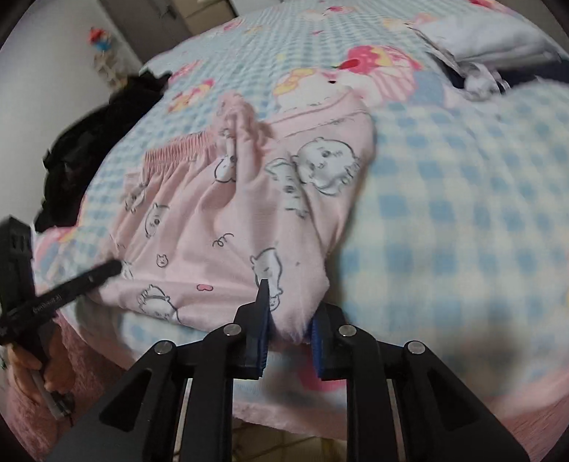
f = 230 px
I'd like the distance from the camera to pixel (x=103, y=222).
Somewhere near 22.8 centimetres.
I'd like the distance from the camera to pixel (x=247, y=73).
Somewhere near 31.2 centimetres.
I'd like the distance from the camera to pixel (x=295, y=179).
Somewhere near 12.7 centimetres.
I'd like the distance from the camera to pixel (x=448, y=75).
Somewhere near 17.9 centimetres.
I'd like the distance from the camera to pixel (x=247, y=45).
Somewhere near 43.9 centimetres.
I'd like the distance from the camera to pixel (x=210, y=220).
Somewhere near 14.2 centimetres.
